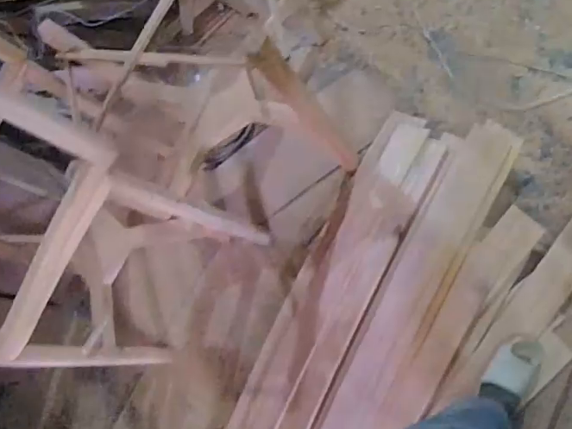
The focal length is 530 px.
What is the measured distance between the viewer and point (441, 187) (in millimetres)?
1275

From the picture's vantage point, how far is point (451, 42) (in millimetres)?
1443

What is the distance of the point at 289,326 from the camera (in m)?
1.388

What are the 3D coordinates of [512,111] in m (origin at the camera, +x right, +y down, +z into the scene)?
(0.581, -0.288, 1.308)

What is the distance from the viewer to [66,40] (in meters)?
1.347

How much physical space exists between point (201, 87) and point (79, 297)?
871 millimetres

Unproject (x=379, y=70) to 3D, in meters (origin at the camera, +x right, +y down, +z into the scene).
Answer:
(0.254, -0.429, 1.526)

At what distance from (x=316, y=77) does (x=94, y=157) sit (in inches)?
34.28

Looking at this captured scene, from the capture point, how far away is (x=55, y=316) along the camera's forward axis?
1802 mm

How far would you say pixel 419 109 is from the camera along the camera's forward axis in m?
1.421

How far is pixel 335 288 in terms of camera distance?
1337 mm

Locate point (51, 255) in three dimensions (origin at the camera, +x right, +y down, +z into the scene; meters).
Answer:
(-0.445, 0.054, 0.922)

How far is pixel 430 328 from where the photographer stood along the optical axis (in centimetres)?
119.9

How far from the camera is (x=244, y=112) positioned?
1297 millimetres
